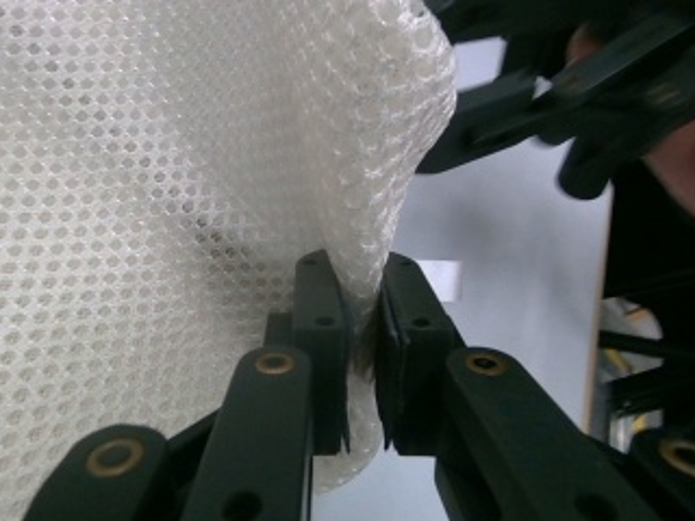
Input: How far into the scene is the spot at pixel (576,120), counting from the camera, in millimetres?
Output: Roughly 151 millimetres.
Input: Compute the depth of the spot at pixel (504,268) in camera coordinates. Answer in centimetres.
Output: Maybe 28.5 centimetres.
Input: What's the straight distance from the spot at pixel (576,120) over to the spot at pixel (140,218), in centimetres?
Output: Estimated: 14.3 centimetres.
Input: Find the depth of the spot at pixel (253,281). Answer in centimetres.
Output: The spot at pixel (253,281) sits about 15.6 centimetres away.
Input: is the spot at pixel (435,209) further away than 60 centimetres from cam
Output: no
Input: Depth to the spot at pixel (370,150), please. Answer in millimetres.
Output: It's about 90 millimetres away.
